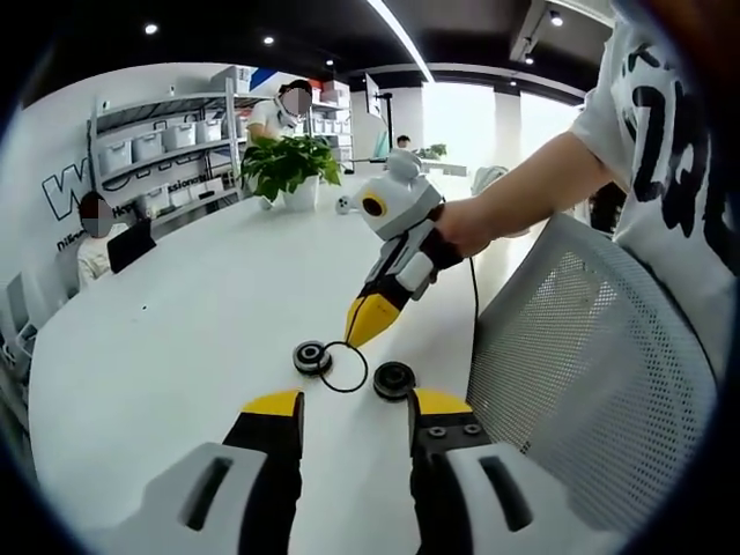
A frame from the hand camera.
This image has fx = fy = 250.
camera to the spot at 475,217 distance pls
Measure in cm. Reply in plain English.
The spot at 475,217 has a depth from the camera of 24.1 cm.
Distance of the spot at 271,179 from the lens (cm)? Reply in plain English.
From where the picture was taken, the spot at 271,179 is about 75.2 cm away.
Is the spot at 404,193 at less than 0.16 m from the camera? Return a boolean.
False
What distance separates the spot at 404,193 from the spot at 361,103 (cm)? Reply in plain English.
The straight-line distance between the spot at 404,193 and the spot at 361,103 is 554.2 cm.
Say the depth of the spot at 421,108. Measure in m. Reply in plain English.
The spot at 421,108 appears at a camera distance of 4.082 m.
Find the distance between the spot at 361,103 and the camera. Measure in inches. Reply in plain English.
From where the picture was taken, the spot at 361,103 is about 168.5 in away.
